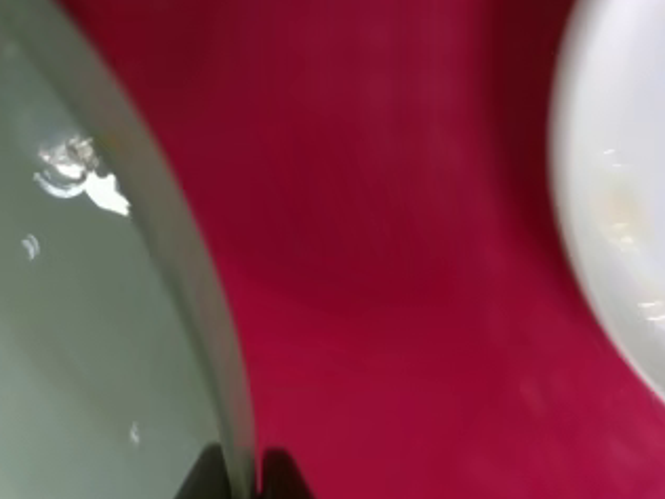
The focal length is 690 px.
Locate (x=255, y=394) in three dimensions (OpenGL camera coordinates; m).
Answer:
(-0.027, -0.049, -0.233)

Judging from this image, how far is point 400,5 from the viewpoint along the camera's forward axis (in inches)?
8.50

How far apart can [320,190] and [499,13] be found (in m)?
0.076

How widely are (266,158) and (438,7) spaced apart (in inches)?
2.83

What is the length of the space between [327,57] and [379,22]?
0.020 m

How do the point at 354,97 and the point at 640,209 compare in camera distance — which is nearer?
the point at 640,209

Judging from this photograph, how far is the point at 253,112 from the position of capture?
0.748 ft

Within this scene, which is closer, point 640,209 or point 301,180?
point 640,209

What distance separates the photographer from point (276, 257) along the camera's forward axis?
0.753 feet

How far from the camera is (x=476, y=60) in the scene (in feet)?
0.697

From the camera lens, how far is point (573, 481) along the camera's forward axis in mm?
213

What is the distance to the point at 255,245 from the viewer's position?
9.09 inches

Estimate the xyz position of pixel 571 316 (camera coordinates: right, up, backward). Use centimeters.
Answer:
(6.9, -2.0, -21.1)

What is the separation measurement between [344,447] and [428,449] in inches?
1.06

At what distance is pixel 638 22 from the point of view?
178 mm

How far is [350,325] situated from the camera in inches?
8.90

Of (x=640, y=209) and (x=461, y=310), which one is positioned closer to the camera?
(x=640, y=209)

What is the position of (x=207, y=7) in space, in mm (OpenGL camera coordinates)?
(-43, 83, -229)

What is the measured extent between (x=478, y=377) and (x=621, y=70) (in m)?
0.097

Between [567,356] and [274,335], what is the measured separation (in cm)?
9.0

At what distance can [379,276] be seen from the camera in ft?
0.732
